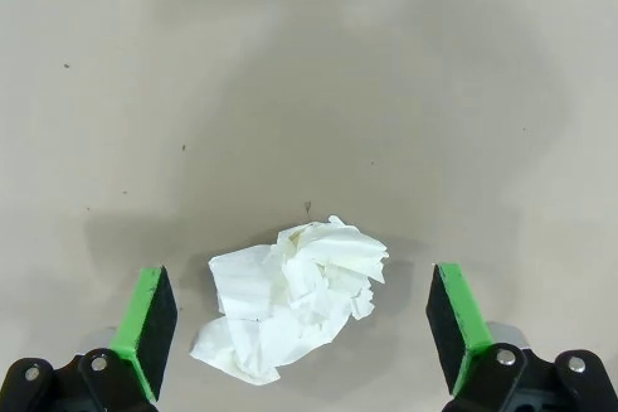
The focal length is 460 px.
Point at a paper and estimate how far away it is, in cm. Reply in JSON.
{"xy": [288, 295], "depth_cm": 12.4}
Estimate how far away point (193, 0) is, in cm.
11.6
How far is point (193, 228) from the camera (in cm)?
14.5
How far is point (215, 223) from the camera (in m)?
0.144
